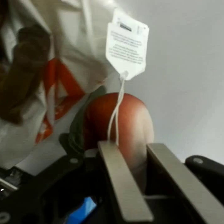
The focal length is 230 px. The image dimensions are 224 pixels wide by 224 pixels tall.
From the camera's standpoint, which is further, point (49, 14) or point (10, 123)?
point (10, 123)

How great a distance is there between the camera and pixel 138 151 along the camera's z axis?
0.413 feet

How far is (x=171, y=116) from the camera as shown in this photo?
0.299 metres

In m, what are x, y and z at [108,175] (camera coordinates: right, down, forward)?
(-0.002, 0.027, 0.099)

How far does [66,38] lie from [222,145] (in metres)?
0.239

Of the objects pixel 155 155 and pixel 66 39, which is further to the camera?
pixel 66 39

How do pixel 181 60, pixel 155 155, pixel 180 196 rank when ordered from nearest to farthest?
pixel 180 196 → pixel 155 155 → pixel 181 60

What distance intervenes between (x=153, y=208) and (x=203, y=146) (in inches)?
10.51

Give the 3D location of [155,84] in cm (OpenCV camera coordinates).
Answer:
(4.7, -3.1, 26.5)

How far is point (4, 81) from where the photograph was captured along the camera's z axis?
20.2cm

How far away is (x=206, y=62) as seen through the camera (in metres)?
0.227

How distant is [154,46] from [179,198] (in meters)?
0.166

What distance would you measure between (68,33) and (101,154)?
0.112 meters

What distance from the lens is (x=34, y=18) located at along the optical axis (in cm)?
19.7

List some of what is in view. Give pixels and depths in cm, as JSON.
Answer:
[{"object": "radish", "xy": [133, 121], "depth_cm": 12.3}, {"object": "plastic bag", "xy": [12, 140], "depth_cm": 27.8}]

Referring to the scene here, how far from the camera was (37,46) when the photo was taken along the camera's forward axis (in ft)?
0.604

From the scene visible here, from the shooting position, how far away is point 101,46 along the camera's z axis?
0.187m

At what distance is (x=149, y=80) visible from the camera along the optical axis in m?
0.264
